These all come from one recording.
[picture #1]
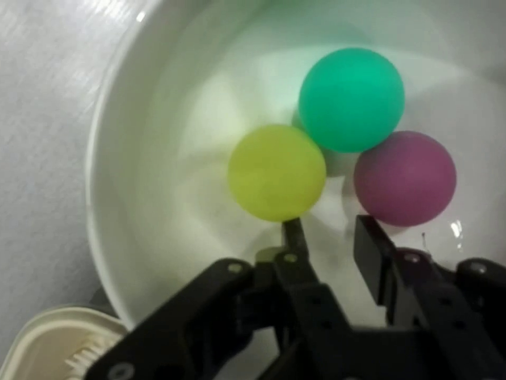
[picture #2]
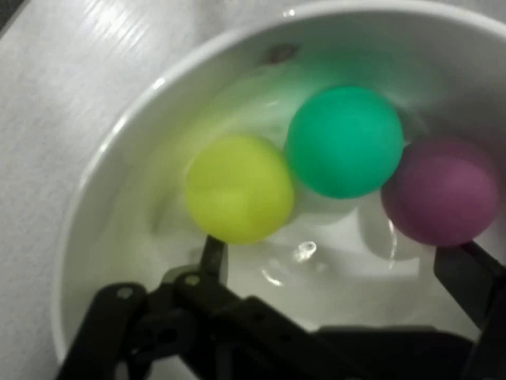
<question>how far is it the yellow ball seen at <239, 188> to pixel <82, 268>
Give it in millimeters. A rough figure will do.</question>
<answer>57</answer>
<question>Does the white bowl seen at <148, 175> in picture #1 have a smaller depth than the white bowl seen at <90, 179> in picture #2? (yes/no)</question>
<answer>no</answer>
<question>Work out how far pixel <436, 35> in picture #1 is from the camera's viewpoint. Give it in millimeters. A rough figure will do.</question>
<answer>166</answer>
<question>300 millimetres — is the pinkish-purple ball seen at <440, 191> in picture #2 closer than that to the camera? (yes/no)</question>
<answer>yes</answer>
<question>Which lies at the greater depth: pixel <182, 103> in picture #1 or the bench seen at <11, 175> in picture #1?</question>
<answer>bench seen at <11, 175> in picture #1</answer>
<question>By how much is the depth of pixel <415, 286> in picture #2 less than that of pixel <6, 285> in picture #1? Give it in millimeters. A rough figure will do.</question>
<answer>28</answer>
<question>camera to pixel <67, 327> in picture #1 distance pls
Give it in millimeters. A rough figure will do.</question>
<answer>157</answer>
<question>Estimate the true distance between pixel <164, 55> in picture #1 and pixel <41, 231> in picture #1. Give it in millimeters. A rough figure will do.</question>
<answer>127</answer>
